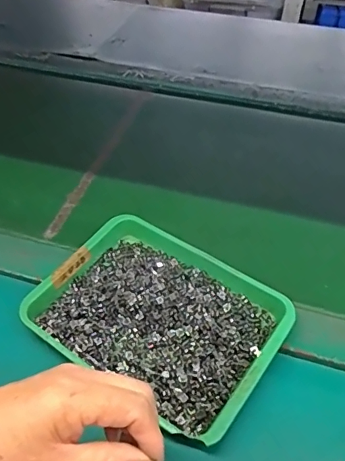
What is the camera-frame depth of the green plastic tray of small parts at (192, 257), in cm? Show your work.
Opposite edges: (48, 276), (245, 403)
Real size parallel to the image plane ≈ 21.9 cm
Apparent size = √((245 - 48)² + (403 - 276)²) = 234 px
Focal length ≈ 470 px
Distance from the camera = focal length × real size / apparent size = 470 × 21.9 / 234 = 44.0 cm
